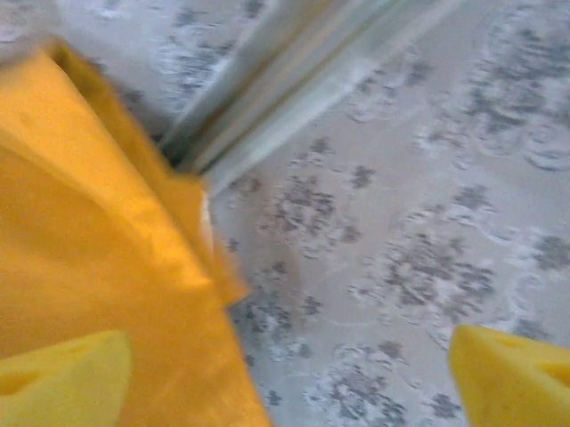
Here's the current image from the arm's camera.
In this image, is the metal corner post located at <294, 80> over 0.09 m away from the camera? yes
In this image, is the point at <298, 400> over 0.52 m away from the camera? no
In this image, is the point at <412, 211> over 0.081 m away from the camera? yes
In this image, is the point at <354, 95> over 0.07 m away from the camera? yes
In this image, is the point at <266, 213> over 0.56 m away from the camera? no
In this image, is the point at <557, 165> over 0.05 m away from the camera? yes
